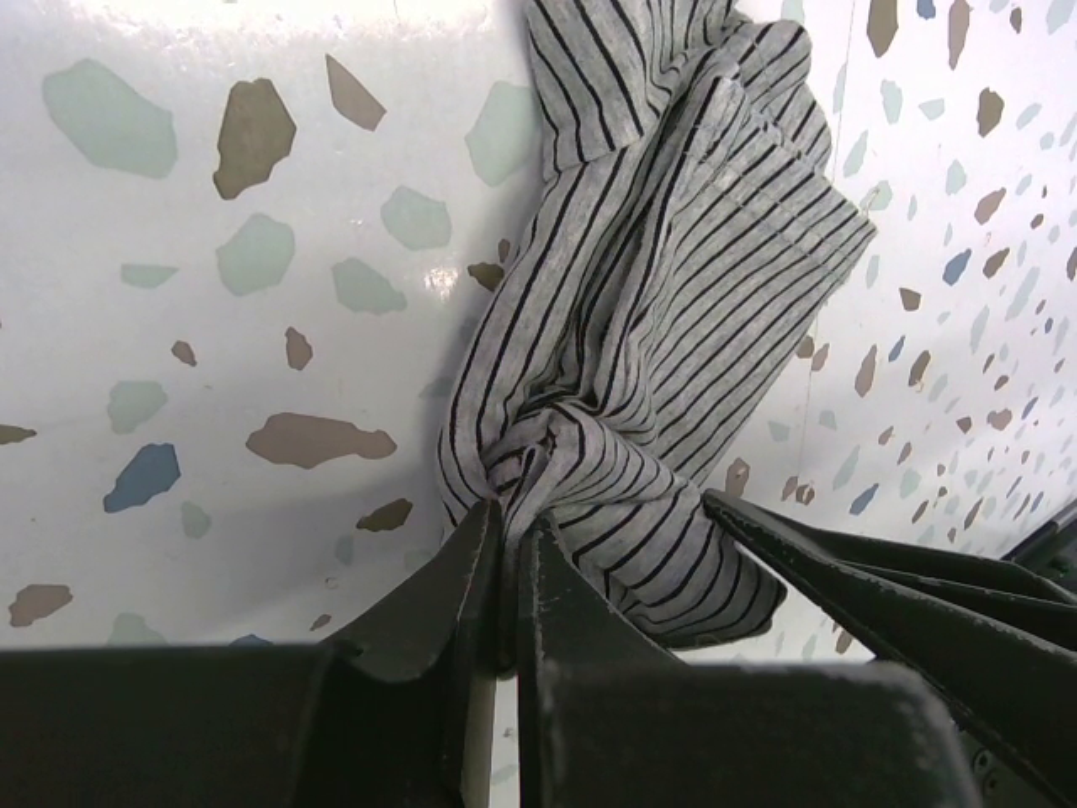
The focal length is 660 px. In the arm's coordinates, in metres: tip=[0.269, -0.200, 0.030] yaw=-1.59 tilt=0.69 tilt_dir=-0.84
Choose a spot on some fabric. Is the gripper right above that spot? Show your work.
Fabric: at (690, 239)
Where the gripper would land: (472, 479)
Offset right in the picture ≈ 0.057 m
Offset up in the picture ≈ 0.056 m
Picture right, in the arm's axes = (cos(yaw), sin(yaw)) = (cos(-1.59), sin(-1.59)) = (-0.019, -1.000)
Picture up, in the arm's axes = (-sin(yaw), cos(yaw)) = (1.000, -0.019)
Move = offset right × picture right + offset up × picture up = 0.057 × (-0.019, -1.000) + 0.056 × (1.000, -0.019) = (0.055, -0.058) m
Goal = tip + move = (0.269, -0.200) + (0.055, -0.058) = (0.324, -0.258) m
Distance to move = √(0.055² + (-0.058)²) = 0.080 m
Lined up (within 0.02 m)? 0.080 ≥ 0.02, so no
